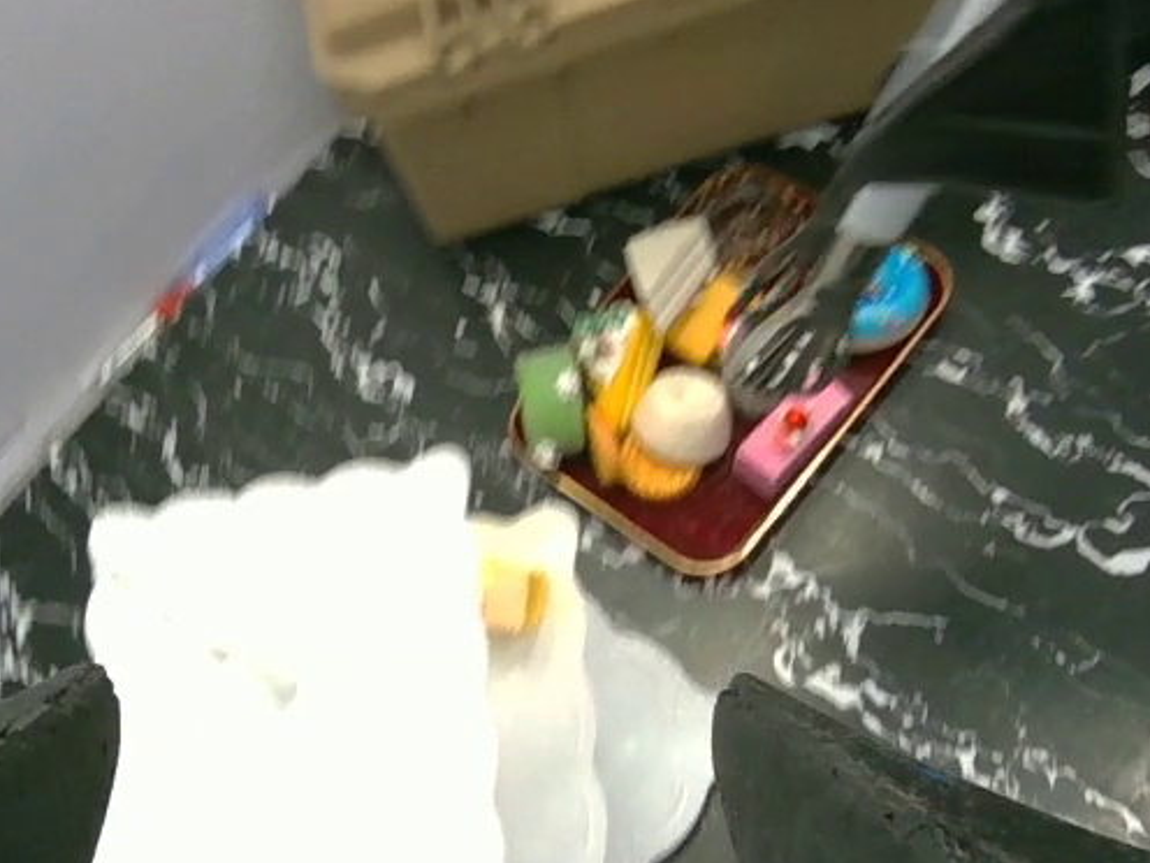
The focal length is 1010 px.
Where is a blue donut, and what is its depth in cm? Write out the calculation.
Pixel: (891, 307)
Opposite edges: (865, 352), (919, 260)
Span in the image = √((919 - 865)² + (352 - 260)²) = 107 px
True span ≈ 6.2 cm
Distance = focal length · true span / span in the image = 1010 · 6.2 / 107 = 58.5 cm
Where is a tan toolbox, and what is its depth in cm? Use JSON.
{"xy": [536, 98], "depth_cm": 57.2}
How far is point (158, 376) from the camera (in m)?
0.736
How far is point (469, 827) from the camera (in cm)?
31.0
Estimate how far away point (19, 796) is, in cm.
11.4
